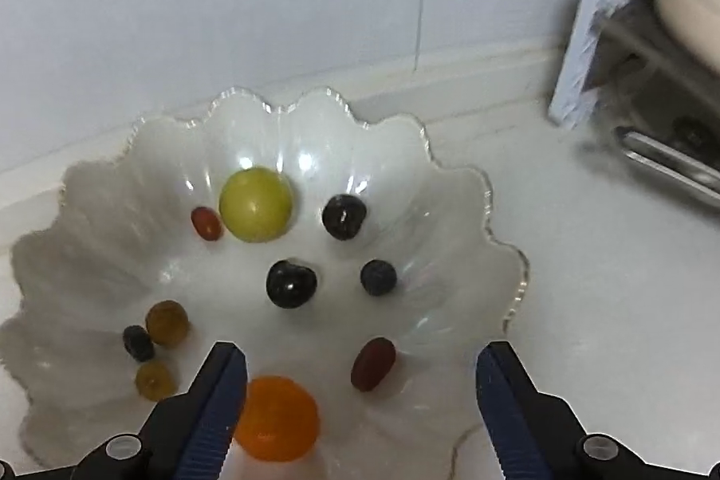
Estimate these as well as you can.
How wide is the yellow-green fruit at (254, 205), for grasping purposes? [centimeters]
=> Approximately 4.7 centimeters.
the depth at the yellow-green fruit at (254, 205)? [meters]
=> Approximately 0.296 meters.
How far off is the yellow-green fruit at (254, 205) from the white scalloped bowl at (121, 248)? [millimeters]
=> Approximately 98 millimeters.
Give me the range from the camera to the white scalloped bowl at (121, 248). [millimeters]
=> Approximately 299 millimeters.
